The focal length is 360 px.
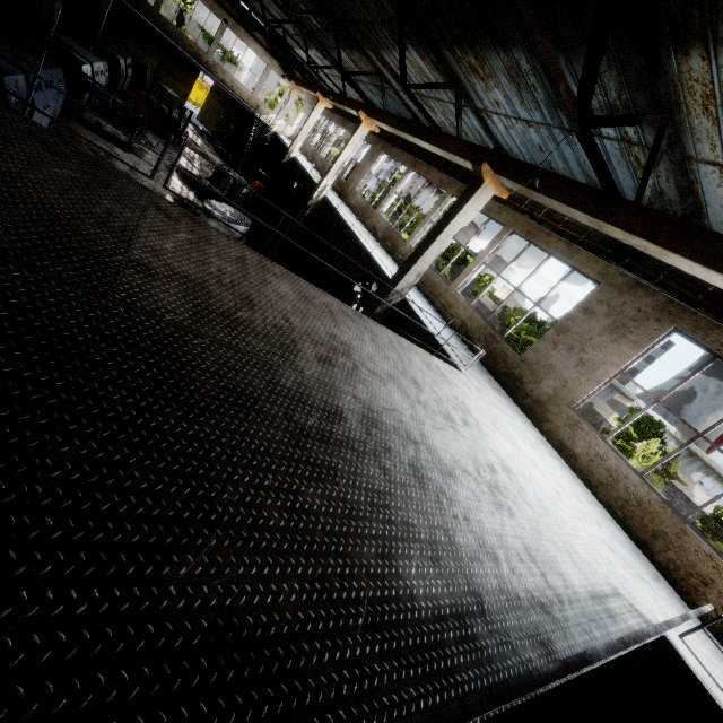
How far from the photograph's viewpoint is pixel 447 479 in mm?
3719

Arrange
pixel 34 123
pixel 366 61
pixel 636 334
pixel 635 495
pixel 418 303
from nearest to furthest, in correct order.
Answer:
pixel 34 123
pixel 635 495
pixel 636 334
pixel 418 303
pixel 366 61

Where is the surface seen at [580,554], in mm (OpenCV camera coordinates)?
(2797, 2464, 4625)

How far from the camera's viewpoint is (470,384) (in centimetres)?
773

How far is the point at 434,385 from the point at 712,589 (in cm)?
573

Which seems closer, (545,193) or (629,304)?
(545,193)

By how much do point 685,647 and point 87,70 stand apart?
1002 inches

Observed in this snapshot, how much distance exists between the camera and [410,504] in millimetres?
2945

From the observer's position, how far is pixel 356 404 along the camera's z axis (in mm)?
3604

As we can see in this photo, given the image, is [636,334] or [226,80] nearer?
[636,334]

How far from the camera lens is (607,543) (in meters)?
5.73

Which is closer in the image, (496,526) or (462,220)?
(496,526)

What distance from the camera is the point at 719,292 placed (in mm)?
7223

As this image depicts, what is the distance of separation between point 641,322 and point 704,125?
386 centimetres

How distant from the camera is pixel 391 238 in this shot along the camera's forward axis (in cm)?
1678

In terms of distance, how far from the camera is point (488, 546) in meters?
3.27

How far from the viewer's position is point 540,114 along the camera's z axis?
8953 mm

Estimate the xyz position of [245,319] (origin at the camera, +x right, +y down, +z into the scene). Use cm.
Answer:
(-109, -40, 341)

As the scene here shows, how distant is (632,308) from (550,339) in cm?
184

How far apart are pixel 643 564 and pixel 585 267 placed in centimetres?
689

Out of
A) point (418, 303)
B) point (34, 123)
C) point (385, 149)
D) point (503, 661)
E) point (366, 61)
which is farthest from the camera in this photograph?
point (385, 149)

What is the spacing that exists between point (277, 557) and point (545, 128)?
11.5 m

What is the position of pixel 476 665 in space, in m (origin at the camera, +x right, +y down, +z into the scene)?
(0.68, 1.81, 2.15)
